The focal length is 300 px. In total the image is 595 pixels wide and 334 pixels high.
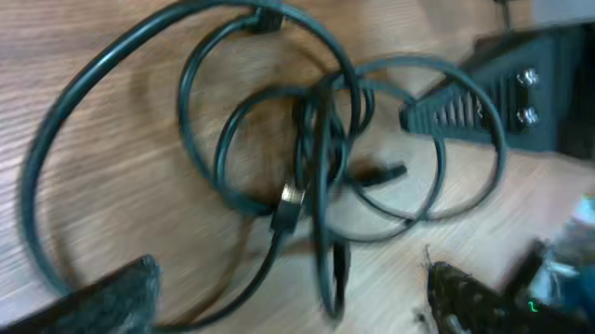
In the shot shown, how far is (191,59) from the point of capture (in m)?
0.150

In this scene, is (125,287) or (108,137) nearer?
(125,287)

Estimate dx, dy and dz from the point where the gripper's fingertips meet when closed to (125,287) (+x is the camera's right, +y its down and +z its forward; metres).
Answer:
(-0.043, -0.004, -0.020)

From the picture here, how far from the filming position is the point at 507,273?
430mm

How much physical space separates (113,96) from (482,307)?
156 millimetres

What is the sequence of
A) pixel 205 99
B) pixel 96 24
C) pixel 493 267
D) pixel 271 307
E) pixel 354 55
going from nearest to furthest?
pixel 96 24 → pixel 205 99 → pixel 271 307 → pixel 354 55 → pixel 493 267

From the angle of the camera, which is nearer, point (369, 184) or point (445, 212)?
point (369, 184)

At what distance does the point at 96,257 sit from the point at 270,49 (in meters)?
0.141

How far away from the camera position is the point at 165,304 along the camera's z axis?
0.156 meters

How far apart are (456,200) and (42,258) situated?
341mm

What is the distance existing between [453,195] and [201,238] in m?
0.267

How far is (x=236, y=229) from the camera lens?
176mm

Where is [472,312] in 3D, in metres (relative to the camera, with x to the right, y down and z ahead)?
(0.042, 0.035, 0.072)

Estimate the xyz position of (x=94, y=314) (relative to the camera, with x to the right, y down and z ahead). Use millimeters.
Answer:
(-44, 32, 65)

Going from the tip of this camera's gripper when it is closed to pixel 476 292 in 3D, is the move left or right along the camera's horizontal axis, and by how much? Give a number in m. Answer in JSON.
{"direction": "right", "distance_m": 0.044}

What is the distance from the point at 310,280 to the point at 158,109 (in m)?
0.149

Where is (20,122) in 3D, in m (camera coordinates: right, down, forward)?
(-0.110, -0.018, 0.118)

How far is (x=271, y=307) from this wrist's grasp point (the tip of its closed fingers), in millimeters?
117

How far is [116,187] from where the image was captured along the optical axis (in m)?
0.139

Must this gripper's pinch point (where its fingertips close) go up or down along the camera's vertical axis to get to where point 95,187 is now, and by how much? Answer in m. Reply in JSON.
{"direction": "up", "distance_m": 0.025}

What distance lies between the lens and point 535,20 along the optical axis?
407 mm

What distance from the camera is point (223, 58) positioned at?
0.163m

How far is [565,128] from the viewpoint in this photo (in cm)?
15.8

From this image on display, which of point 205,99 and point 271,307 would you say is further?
point 271,307

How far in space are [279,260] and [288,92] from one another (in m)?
0.107

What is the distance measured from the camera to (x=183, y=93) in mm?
149

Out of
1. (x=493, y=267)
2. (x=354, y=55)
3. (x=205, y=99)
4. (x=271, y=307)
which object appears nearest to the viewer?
(x=205, y=99)
